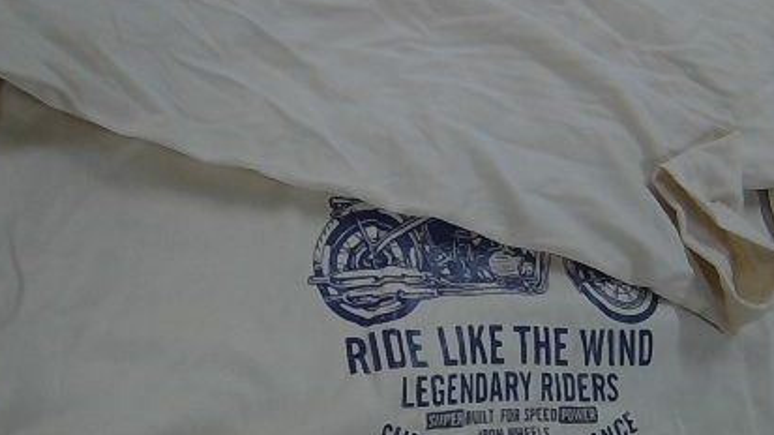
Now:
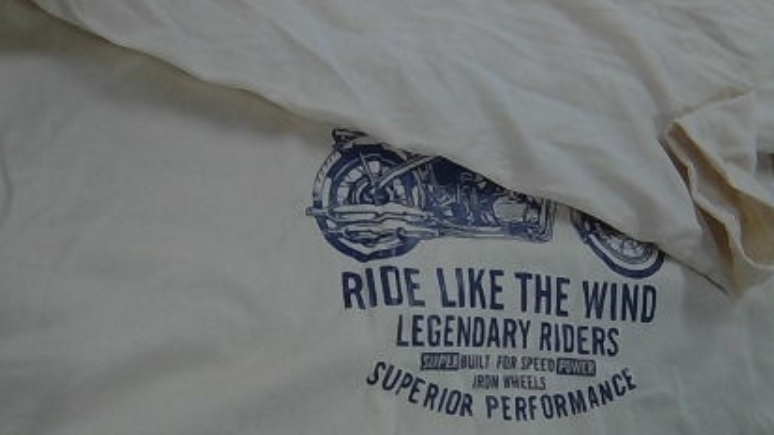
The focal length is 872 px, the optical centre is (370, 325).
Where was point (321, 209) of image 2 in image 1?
[322, 276]
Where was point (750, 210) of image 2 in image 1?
[739, 249]
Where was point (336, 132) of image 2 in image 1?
[333, 200]
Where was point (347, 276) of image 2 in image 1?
[351, 342]
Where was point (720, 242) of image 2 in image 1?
[712, 282]
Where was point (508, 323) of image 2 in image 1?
[510, 376]
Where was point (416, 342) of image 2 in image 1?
[421, 402]
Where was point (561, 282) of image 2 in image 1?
[559, 332]
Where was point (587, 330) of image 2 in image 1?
[587, 378]
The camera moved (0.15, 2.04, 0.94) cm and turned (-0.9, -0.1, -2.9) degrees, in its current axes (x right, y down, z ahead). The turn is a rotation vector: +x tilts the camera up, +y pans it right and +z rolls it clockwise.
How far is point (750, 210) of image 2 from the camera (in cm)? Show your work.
Match in image 1: (739, 249)
Lens distortion: small
Without the rotation = (739, 249) rotated by (0.9, 0.1, 2.9) degrees = (745, 254)
Parallax in y = 254 - 210 = 44 px
Pixels from centre = 254 - 325 = -71 px
Depth = (focal length × move down - pixels from centre × move ahead) / parallax = (872 × 2.04 - (-71) × 0.94) / 44 = (1778.88 - (-66.74)) / 44 = 1845.62 / 44 = 41.9 cm
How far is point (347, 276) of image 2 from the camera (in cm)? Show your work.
Match in image 1: (351, 342)
Lens distortion: small
Without the rotation = (351, 342) rotated by (0.9, 0.1, 2.9) degrees = (352, 327)
Parallax in y = 327 - 276 = 51 px
Pixels from centre = 327 - 325 = 2 px
Depth = (focal length × move down - pixels from centre × move ahead) / parallax = (872 × 2.04 - 2 × 0.94) / 51 = (1778.88 - 1.88) / 51 = 1777 / 51 = 34.8 cm
